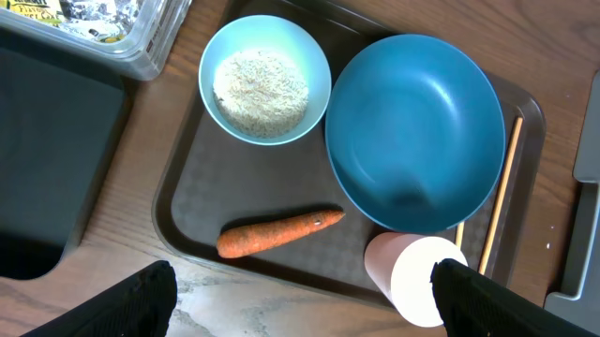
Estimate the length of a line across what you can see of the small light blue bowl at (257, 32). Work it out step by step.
Physical span ≈ 12.1 cm
Edges: (199, 80), (331, 80)
Span in pixels = 331 - 199 = 132 px
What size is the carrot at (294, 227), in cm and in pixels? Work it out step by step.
Physical span ≈ 12.9 cm
Edges: (217, 247), (342, 216)
Span in pixels = √((342 - 217)² + (247 - 216)²) = 129 px
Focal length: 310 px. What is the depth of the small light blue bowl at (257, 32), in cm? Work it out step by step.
Distance = focal length · physical span / span in pixels = 310 · 12.1 / 132 = 28.4 cm
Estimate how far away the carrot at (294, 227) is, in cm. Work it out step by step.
Distance = focal length · physical span / span in pixels = 310 · 12.9 / 129 = 31.0 cm
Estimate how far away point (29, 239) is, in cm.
27.2
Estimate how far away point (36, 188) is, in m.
0.274
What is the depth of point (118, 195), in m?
0.291
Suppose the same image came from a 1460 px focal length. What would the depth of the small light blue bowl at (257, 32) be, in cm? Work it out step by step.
Distance = focal length · physical span / span in pixels = 1460 · 12.1 / 132 = 133.8 cm
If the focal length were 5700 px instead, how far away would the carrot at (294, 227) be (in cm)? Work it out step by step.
Distance = focal length · physical span / span in pixels = 5700 · 12.9 / 129 = 570.0 cm
